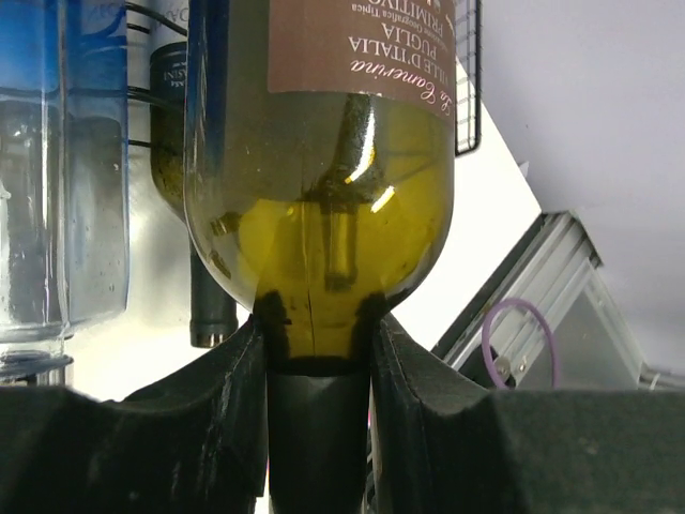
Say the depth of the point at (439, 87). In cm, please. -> About 11 cm.
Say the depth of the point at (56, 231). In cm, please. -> About 12 cm.
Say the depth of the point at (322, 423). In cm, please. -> About 11 cm.
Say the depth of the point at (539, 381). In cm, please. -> About 49 cm.
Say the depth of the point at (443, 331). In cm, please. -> About 42 cm.
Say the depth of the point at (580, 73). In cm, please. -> About 39 cm.
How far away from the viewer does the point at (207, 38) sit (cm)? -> I'd say 10 cm.
